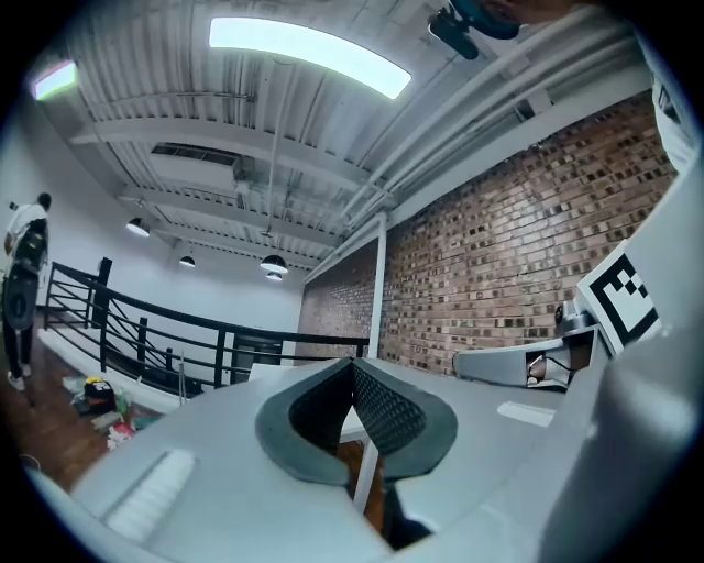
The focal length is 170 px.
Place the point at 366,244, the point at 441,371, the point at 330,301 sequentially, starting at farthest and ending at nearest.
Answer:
the point at 330,301 → the point at 366,244 → the point at 441,371

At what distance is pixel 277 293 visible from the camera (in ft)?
19.772

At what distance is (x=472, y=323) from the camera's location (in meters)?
0.961

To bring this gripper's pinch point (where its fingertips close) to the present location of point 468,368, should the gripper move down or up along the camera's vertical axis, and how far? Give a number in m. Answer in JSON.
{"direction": "down", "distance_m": 0.020}

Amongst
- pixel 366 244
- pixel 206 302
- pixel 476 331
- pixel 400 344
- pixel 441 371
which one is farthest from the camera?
pixel 206 302

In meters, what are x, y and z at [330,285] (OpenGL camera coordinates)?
(-0.496, -0.160, -3.882)

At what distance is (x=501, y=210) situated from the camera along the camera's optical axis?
879mm

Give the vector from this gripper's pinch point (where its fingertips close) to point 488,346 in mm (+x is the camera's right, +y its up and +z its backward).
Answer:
(844, -373, -708)

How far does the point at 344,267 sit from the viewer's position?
10.786ft

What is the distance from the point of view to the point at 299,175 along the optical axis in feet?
6.796

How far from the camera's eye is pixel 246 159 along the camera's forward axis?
67.22 inches

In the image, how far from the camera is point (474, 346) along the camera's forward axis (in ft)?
2.962

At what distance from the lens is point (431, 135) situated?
50.00 inches

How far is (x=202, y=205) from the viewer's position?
248.9cm

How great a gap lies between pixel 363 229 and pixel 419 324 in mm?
1632

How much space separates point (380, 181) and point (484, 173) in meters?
1.323

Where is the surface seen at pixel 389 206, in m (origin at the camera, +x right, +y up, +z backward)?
(0.518, 0.982, -2.120)

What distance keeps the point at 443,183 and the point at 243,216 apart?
3.422m

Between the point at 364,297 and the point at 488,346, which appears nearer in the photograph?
the point at 488,346

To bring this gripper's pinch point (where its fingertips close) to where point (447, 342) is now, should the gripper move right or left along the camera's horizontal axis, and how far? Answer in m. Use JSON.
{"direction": "right", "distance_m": 0.704}

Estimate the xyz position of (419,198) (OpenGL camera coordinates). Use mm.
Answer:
(764, 902, -1690)

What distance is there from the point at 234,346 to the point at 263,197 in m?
6.095

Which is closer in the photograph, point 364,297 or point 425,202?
point 425,202

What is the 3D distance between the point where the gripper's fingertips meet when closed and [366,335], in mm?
2095

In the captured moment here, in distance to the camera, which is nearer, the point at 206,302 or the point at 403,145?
the point at 403,145

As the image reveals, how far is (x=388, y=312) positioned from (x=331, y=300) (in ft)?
6.415

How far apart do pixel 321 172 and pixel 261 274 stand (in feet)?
17.398
